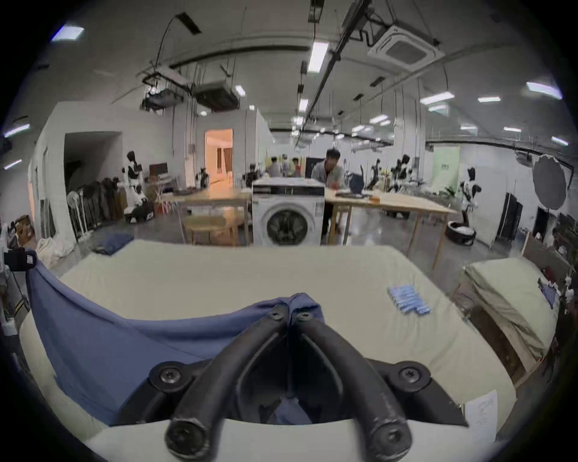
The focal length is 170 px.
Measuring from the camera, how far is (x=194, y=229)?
1.494 m

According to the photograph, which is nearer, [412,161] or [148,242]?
[148,242]

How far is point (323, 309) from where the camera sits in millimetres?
518

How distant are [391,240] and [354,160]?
5.571 m

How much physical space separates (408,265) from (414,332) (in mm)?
443

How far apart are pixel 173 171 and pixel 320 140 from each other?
6.368 metres

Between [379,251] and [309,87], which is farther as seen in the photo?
[309,87]

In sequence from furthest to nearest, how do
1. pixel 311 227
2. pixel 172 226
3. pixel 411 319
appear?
pixel 172 226, pixel 311 227, pixel 411 319

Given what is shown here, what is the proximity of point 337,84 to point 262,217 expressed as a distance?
8214 mm

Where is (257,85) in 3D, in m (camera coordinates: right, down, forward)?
(-1.442, -6.733, 5.979)

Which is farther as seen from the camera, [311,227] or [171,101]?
[171,101]

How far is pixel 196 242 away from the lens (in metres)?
2.065

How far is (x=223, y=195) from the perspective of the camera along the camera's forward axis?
142.9 cm

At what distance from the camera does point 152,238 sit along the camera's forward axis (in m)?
2.165

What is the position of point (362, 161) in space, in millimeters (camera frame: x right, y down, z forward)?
(3198, -3029, 6683)

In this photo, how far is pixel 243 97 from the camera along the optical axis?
20.688ft

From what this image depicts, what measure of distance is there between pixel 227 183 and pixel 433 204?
6.185m

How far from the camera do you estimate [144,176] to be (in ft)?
12.229

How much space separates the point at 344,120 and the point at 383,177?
3.911 meters

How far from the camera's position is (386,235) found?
8.910ft

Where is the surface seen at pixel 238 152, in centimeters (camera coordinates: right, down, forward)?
(-181.3, -280.8, 555.1)

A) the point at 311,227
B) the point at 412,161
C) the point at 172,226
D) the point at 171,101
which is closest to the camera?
the point at 311,227

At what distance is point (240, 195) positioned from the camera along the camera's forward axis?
1445mm
